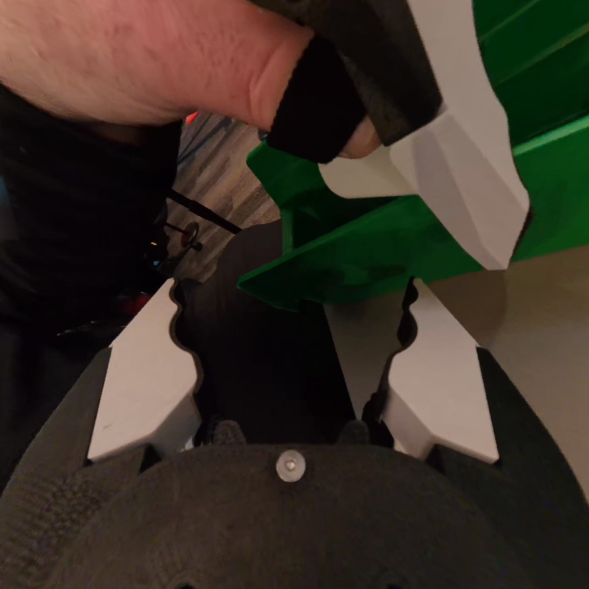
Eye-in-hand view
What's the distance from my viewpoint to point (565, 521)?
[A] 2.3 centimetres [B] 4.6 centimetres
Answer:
[B] 4.6 centimetres
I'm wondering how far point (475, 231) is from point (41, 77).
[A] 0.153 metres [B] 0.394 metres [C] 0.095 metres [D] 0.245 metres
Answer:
[A] 0.153 metres
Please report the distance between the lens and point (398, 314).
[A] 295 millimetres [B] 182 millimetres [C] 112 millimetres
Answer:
[B] 182 millimetres
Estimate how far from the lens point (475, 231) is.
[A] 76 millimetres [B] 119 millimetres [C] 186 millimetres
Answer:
[A] 76 millimetres
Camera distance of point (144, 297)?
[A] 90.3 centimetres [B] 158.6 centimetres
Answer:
[A] 90.3 centimetres
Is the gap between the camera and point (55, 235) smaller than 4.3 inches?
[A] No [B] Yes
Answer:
[A] No
